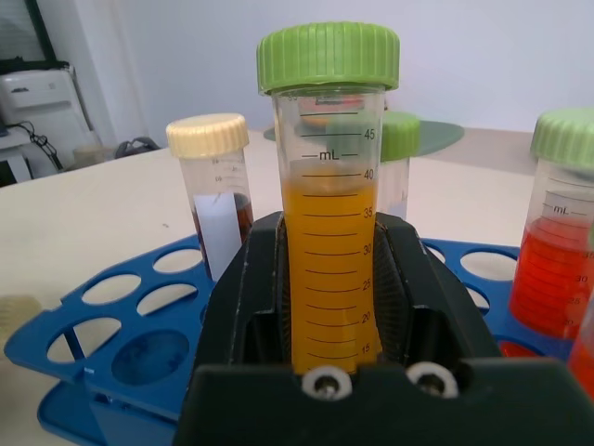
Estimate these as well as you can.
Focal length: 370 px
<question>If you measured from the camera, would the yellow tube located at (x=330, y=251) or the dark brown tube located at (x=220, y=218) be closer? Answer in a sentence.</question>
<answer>Comparing the yellow tube located at (x=330, y=251) with the dark brown tube located at (x=220, y=218), the nearer to the camera is the yellow tube.</answer>
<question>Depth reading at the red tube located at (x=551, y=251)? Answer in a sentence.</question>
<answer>The red tube located at (x=551, y=251) has a depth from the camera of 11.9 cm.</answer>
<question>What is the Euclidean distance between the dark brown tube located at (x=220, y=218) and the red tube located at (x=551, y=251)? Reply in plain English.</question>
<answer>Straight-line distance, the dark brown tube located at (x=220, y=218) to the red tube located at (x=551, y=251): 12.3 cm.</answer>
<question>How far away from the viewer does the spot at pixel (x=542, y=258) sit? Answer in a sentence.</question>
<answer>The spot at pixel (x=542, y=258) sits 12.2 cm from the camera.</answer>
